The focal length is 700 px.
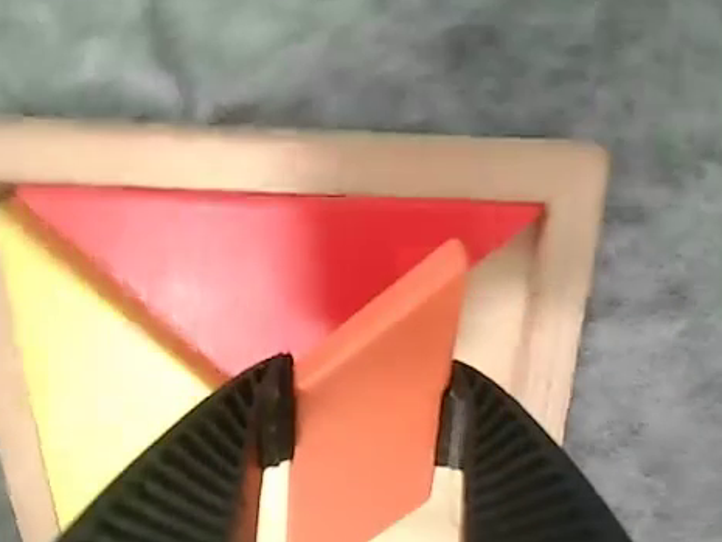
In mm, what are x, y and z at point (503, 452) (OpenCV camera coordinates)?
(21, 26, 102)

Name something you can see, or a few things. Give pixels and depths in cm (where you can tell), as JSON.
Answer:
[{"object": "large red triangle", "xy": [233, 249], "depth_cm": 13.4}, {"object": "orange parallelogram", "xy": [368, 482]}, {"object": "large yellow triangle", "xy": [78, 350], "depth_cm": 14.4}]

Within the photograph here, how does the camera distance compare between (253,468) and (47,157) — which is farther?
(47,157)

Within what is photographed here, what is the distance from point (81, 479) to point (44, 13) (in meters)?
0.099

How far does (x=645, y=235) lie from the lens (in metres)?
0.139

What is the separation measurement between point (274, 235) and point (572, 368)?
0.065 metres

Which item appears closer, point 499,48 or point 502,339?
point 499,48

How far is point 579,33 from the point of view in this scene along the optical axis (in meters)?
0.124

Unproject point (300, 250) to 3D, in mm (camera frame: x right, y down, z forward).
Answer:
(-11, -4, 133)

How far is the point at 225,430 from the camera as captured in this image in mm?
105

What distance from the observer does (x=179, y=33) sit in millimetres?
127

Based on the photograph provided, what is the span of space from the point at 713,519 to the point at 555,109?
0.108m

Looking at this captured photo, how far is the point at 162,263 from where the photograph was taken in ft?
0.445

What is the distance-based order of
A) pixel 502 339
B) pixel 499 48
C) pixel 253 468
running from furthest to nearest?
pixel 502 339
pixel 499 48
pixel 253 468

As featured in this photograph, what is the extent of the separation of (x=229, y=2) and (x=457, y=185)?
0.170 ft

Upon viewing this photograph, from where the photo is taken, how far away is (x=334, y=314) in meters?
0.138

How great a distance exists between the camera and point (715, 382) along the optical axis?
152 mm

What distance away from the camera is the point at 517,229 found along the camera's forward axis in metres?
0.129
